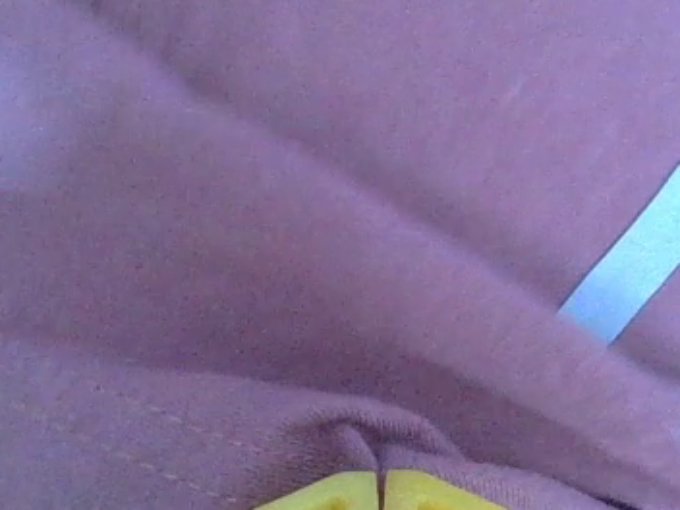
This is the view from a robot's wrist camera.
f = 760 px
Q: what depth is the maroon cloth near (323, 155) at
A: Its depth is about 114 millimeters.
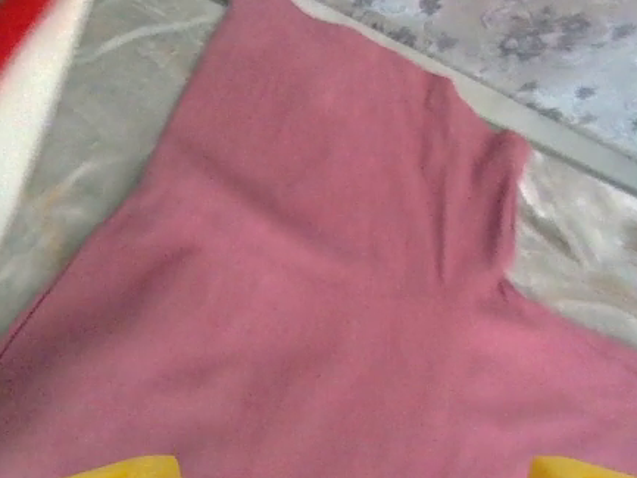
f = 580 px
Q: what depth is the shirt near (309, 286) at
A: Its depth is about 246 millimeters.
